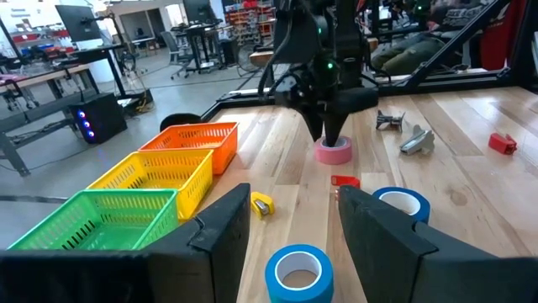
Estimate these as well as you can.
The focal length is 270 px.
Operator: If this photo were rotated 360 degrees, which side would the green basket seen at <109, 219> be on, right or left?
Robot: left
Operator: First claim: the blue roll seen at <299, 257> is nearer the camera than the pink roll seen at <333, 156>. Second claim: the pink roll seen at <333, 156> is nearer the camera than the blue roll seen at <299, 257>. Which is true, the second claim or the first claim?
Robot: the first claim
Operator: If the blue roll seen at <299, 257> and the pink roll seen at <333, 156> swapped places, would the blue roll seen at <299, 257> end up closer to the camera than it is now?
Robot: no
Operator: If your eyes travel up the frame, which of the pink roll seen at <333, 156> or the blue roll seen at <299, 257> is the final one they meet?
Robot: the pink roll
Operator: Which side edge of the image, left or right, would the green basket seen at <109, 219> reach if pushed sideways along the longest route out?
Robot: right
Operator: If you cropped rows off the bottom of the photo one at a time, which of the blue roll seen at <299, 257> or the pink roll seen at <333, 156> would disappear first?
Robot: the blue roll
